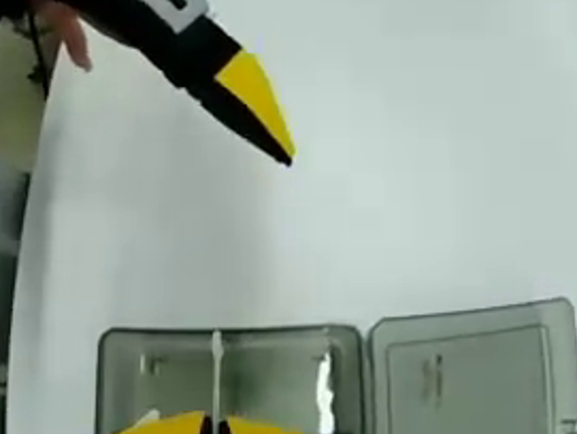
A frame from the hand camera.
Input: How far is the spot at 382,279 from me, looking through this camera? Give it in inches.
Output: 9.4in
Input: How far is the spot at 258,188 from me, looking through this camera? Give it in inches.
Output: 10.2in
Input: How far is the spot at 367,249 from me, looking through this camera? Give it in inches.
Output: 9.7in
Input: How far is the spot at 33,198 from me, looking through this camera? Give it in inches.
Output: 10.2in
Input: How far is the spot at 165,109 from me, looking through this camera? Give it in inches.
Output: 11.1in
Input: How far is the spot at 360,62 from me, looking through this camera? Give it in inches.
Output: 11.6in
